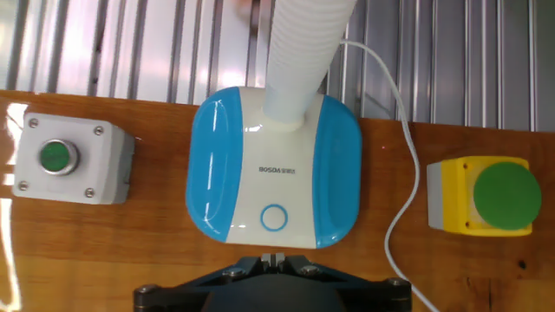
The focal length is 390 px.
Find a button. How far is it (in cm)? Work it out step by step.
Position in the image: (274, 213)
Endpoints: (260, 217), (287, 217)
Size in the image = 287 - 260 = 27 px
True size ≈ 2.6 cm
Depth = focal length · true size / size in the image = 390 · 2.6 / 27 = 37.6 cm
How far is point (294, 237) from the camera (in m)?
0.376
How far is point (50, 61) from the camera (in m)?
0.403
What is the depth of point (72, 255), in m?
0.381
